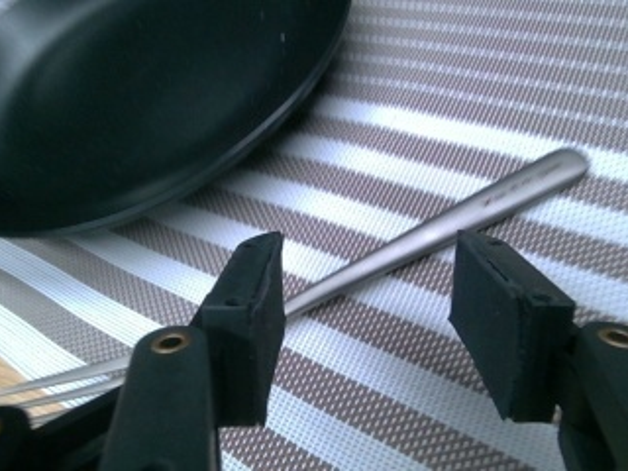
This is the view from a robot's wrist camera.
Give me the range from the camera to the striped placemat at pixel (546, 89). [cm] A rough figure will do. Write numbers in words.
fifteen centimetres
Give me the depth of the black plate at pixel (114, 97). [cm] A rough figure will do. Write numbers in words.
twenty-one centimetres
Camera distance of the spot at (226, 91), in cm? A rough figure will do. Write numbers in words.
nineteen centimetres
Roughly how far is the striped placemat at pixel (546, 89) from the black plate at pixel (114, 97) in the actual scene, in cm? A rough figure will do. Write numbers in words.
nineteen centimetres
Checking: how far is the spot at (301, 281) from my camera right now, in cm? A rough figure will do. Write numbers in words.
fourteen centimetres
